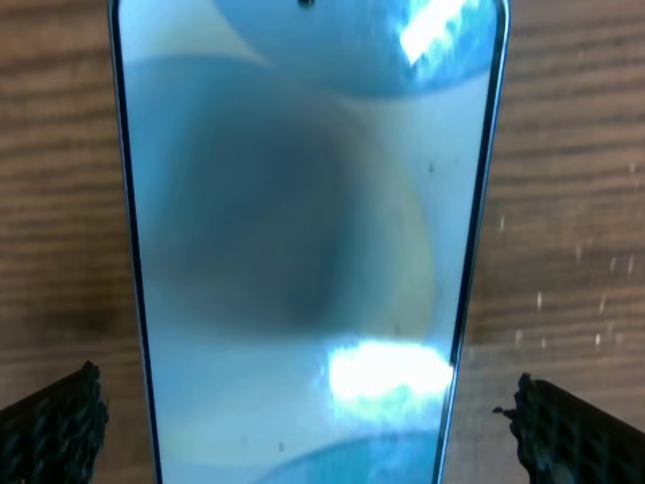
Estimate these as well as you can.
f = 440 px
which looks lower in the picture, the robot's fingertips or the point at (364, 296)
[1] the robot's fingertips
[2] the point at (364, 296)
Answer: 1
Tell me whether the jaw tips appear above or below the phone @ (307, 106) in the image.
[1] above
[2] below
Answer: 2
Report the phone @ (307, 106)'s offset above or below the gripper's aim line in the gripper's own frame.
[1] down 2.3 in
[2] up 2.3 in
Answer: 2
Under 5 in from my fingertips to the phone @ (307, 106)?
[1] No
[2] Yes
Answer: 2
